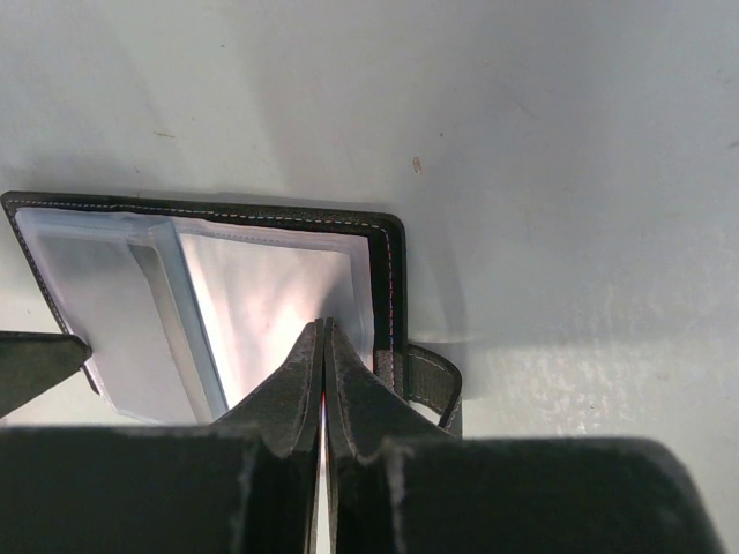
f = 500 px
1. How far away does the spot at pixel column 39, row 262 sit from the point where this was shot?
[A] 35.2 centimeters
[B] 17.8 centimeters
[B] 17.8 centimeters
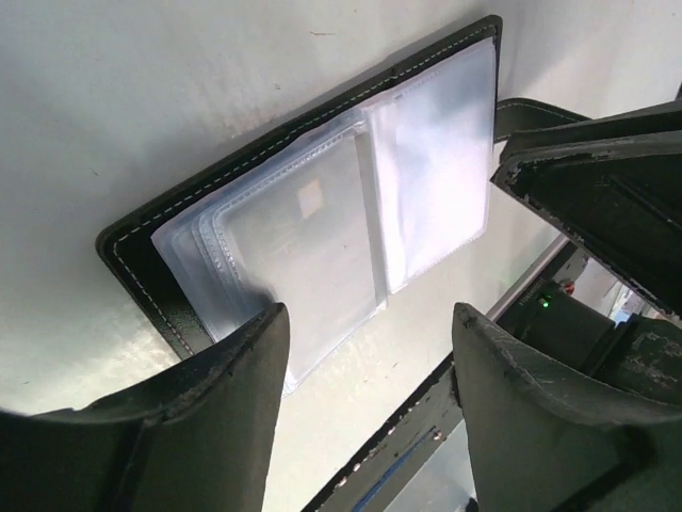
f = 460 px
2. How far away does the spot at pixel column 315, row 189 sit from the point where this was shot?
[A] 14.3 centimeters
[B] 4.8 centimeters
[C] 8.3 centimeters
[A] 14.3 centimeters
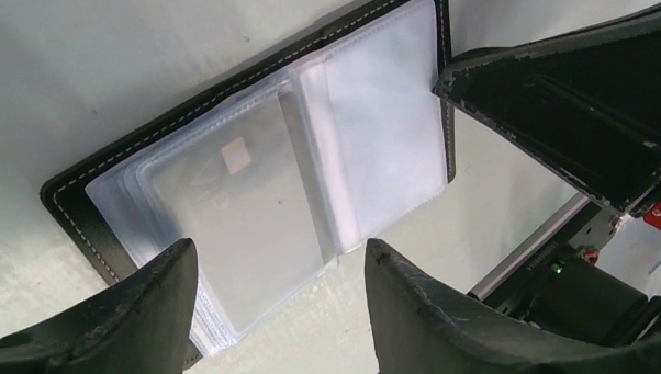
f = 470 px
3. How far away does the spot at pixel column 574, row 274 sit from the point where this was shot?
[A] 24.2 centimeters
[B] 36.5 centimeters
[B] 36.5 centimeters
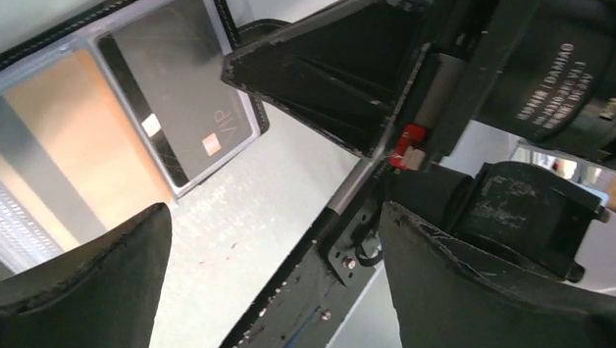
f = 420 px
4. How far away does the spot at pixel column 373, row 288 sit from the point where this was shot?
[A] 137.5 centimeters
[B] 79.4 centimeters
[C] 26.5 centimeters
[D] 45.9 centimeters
[D] 45.9 centimeters
